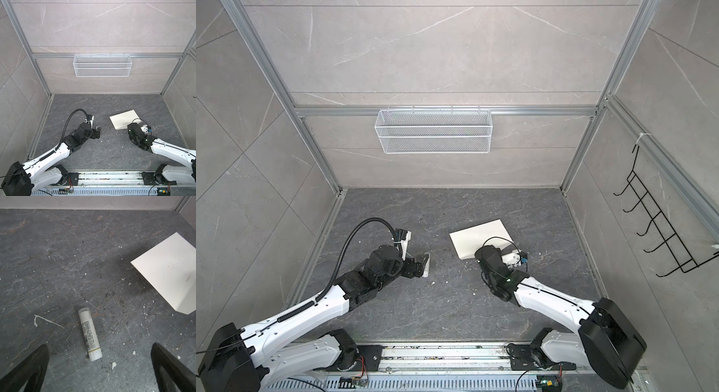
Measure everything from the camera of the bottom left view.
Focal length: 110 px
- Estimate the real-world distance between the glue stick @ (x=89, y=333) and the table @ (x=12, y=263). I need it in centimetres. Format: JSON
- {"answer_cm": 26.0}
- Do you know how wide the glue stick @ (x=89, y=333) is in centimetres? Format: JSON
- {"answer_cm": 2.5}
- Need to know the nearer one: the glue stick @ (x=89, y=333) or the table @ (x=12, y=263). Format: JSON
- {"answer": "glue stick"}
